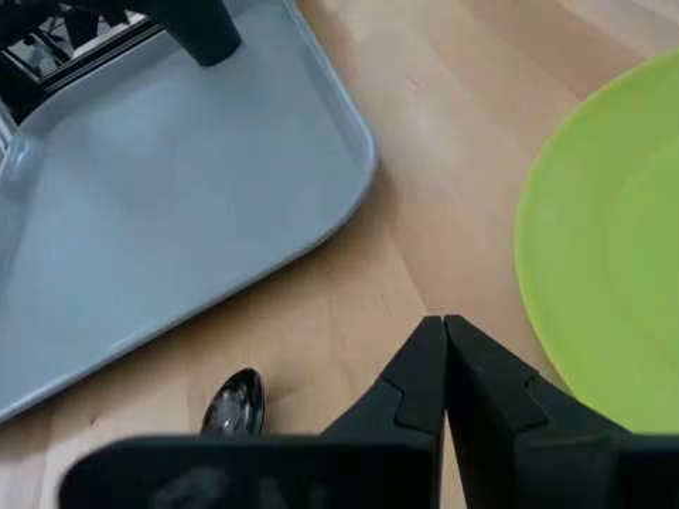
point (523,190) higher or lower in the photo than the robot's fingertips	higher
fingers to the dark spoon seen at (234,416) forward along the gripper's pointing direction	3.2 inches
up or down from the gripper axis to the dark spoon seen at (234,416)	down
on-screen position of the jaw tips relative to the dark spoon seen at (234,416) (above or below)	above
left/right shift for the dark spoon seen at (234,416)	3.7 inches left
